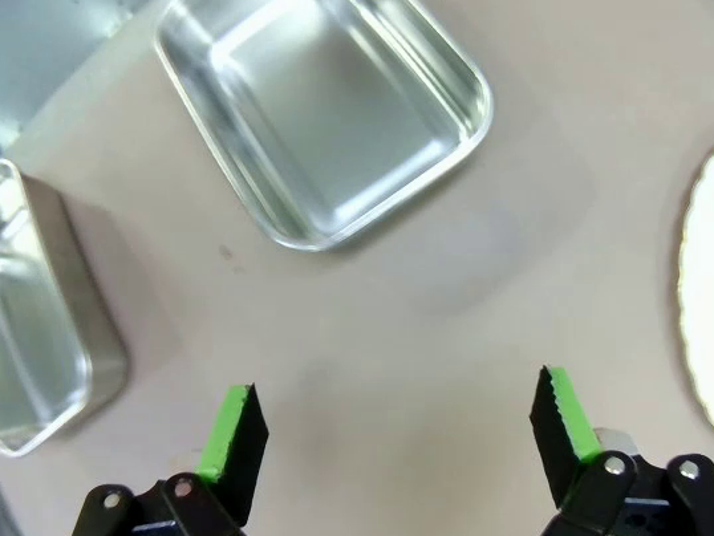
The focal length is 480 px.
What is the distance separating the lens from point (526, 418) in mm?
242

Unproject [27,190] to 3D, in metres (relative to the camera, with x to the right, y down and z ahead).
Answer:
(-0.215, -0.050, 0.260)

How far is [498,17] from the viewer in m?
0.261

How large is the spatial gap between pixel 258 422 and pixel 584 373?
184 mm

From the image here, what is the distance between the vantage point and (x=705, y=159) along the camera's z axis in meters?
0.231

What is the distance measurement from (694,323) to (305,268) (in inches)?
8.73

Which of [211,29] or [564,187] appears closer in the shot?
[564,187]

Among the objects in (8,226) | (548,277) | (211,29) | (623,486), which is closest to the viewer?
(623,486)

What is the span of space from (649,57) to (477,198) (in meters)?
0.150

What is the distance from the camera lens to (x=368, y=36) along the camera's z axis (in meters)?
0.271

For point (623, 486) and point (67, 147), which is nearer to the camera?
point (623, 486)

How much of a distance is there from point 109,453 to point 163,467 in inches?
1.85

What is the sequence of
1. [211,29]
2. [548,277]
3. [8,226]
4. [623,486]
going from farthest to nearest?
1. [8,226]
2. [211,29]
3. [548,277]
4. [623,486]

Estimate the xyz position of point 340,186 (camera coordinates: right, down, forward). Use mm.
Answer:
(-9, -46, 270)

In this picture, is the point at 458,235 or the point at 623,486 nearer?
the point at 623,486

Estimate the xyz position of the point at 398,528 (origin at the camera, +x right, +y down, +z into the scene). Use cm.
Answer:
(2.4, 15.1, 25.0)

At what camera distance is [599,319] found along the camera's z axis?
0.239 m

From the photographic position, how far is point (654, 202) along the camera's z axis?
0.776 ft

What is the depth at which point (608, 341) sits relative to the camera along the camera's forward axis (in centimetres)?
23.7

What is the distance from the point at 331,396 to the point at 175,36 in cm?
23.1

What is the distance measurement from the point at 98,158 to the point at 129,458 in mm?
210

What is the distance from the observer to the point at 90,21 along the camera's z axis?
1.431m

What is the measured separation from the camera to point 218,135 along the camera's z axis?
23.8 cm
